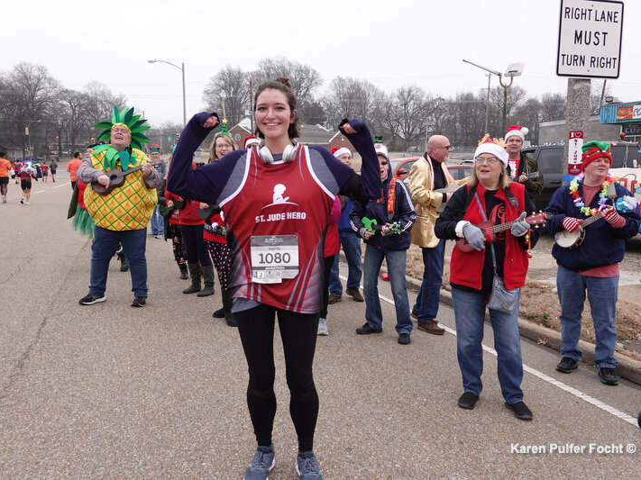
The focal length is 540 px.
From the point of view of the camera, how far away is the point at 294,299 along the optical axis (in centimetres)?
260

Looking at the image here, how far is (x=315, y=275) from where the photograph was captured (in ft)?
8.75

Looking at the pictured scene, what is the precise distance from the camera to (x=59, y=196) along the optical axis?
2521 cm

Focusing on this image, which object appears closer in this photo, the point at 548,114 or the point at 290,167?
the point at 290,167

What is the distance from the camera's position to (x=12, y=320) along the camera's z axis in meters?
5.74

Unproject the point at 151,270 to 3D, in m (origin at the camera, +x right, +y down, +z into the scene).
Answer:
(-2.78, 0.50, 8.78)

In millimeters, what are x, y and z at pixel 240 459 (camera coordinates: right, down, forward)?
(-460, 1259, 3073)

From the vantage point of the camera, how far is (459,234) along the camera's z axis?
3754 mm

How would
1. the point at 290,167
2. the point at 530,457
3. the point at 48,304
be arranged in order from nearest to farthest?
the point at 290,167 < the point at 530,457 < the point at 48,304

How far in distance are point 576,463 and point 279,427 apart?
1.79 meters

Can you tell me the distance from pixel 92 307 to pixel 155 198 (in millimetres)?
1495

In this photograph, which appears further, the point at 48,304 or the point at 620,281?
the point at 620,281

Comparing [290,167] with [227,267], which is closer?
[290,167]

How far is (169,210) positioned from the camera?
693 cm

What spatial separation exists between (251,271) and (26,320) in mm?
4300

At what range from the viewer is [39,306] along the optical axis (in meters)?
6.32

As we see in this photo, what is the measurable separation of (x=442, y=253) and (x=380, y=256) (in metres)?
0.71

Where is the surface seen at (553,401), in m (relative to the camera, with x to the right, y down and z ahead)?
(1.73, 1.20, 4.03)

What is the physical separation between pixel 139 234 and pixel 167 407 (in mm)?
3139

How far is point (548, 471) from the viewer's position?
10.0 feet

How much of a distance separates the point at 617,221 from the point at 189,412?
3.48 m

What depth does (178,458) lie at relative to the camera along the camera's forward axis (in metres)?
3.07

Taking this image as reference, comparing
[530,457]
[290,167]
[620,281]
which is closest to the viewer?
[290,167]
